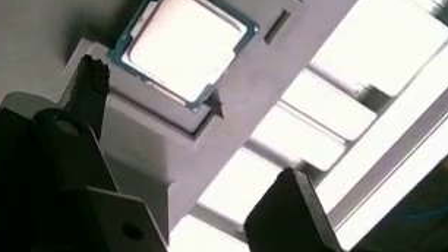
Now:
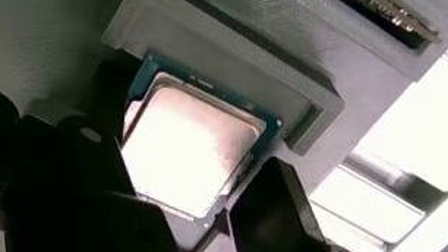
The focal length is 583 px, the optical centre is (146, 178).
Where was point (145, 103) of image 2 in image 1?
[159, 3]
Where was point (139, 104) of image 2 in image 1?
[155, 4]
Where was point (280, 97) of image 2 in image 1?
[259, 4]
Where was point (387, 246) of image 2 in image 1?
[347, 144]
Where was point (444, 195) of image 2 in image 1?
[391, 99]
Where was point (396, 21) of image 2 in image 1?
out of view
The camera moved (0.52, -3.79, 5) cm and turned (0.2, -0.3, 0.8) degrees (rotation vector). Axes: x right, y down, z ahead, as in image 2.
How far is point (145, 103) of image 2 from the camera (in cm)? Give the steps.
Match in image 1: (159, 3)
Lens distortion: small
With the camera's turn undone = (159, 3) rotated by (-0.2, 0.3, -0.8) degrees = (160, 5)
Parallax in y = 5 - 103 = -98 px
Pixels from centre = 5 - 178 = -173 px
Depth = (focal length * move down - pixels from centre * move ahead) / parallax = (583 * (-3.79) - (-173) * 5) / (-98) = (-2209.57 - (-865)) / (-98) = -1344.57 / (-98) = 13.7 cm
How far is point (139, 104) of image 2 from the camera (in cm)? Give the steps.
Match in image 1: (155, 4)
Lens distortion: small
With the camera's turn undone = (155, 4) rotated by (-0.2, 0.3, -0.8) degrees = (156, 6)
Parallax in y = 6 - 104 = -98 px
Pixels from centre = 6 - 178 = -172 px
Depth = (focal length * move down - pixels from centre * move ahead) / parallax = (583 * (-3.79) - (-172) * 5) / (-98) = (-2209.57 - (-860)) / (-98) = -1349.57 / (-98) = 13.8 cm
